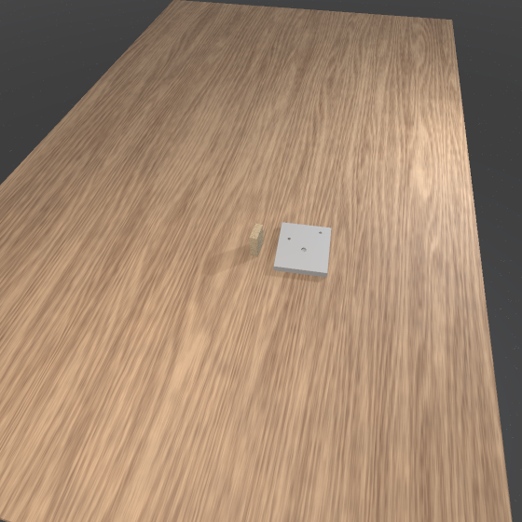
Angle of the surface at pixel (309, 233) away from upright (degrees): 90
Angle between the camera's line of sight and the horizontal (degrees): 55
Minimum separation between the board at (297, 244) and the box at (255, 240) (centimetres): 3.1
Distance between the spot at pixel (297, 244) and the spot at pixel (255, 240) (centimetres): 9.5
